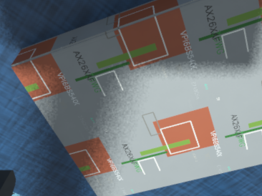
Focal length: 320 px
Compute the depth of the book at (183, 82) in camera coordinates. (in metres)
0.198 metres

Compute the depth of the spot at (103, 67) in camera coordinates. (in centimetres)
19.2 centimetres

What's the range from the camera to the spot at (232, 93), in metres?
0.202 metres

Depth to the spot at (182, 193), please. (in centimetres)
29.4 centimetres

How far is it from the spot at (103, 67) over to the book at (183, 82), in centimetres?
5.0 centimetres

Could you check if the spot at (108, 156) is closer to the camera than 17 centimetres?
no

